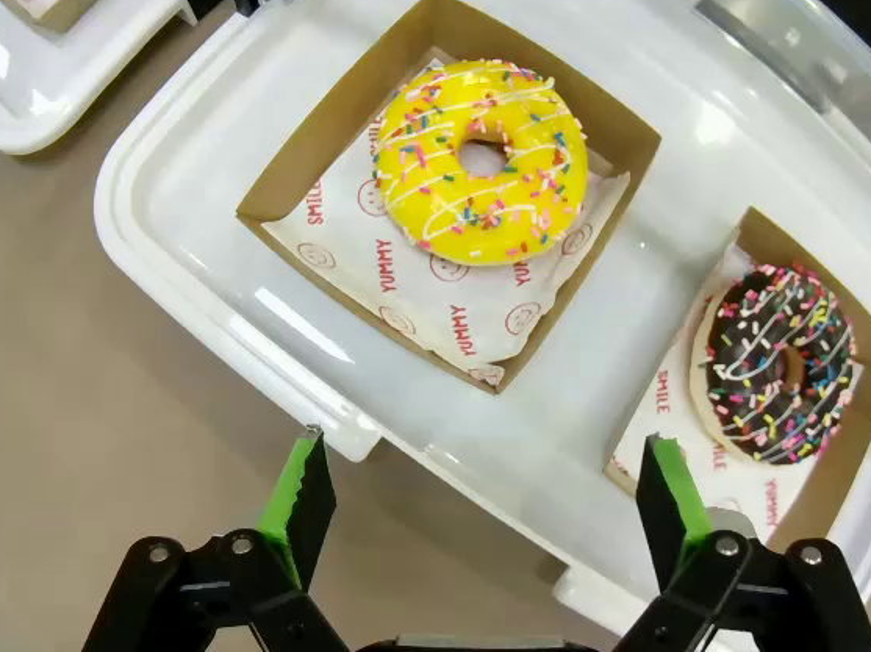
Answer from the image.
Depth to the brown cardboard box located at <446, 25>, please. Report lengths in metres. ~0.256 metres
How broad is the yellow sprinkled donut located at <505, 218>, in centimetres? ~9.1 centimetres
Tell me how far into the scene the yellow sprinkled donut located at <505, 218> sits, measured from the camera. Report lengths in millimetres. ~223 millimetres
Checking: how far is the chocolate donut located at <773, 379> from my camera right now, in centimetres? ~22.2 centimetres
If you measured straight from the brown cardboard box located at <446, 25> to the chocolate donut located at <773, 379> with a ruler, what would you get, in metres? ~0.224 metres
